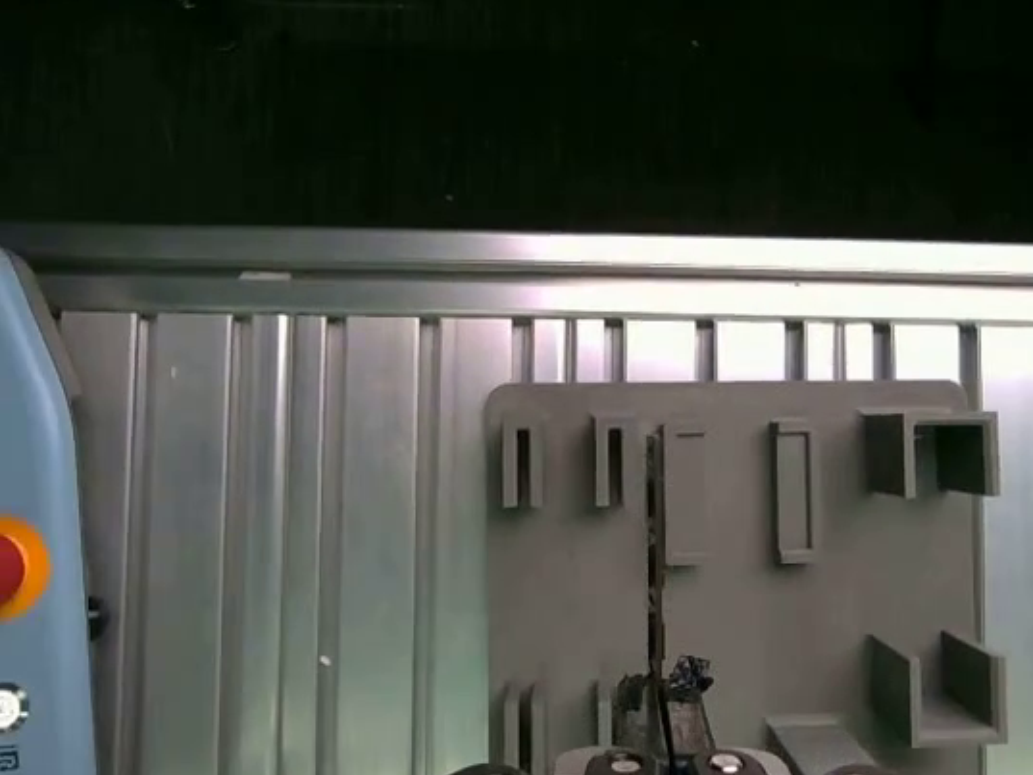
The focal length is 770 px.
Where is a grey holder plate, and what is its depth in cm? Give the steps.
Pixel: (818, 512)
Edge pixels: (489, 591), (976, 591)
Apparent span = 976 − 489 = 487 px
Real span ≈ 20.9 cm
Distance from the camera = focal length × real span ÷ apparent span = 770 × 20.9 ÷ 487 = 33.0 cm
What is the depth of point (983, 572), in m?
0.333
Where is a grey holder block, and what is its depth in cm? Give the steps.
Pixel: (955, 710)
Edge pixels: (872, 692), (1003, 686)
Apparent span = √((1003 − 872)² + (692 − 686)²) = 131 px
Real span ≈ 4.9 cm
Distance from the camera = focal length × real span ÷ apparent span = 770 × 4.9 ÷ 131 = 28.8 cm
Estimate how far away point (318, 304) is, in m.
0.323
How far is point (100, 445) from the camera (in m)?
0.314
